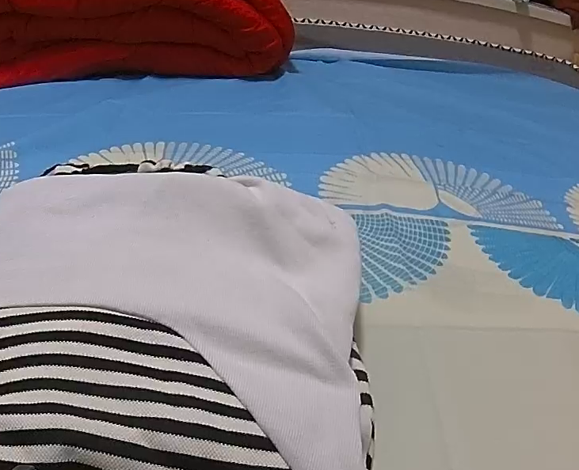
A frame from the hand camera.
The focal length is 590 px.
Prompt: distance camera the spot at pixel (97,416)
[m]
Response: 0.253 m

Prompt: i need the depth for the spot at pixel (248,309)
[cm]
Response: 32.7 cm

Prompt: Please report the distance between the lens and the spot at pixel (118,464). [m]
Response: 0.243 m

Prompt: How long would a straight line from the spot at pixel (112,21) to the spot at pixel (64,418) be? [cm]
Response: 78.1 cm

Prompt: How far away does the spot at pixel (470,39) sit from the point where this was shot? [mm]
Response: 1418 mm

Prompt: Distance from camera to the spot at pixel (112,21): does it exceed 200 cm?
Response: no

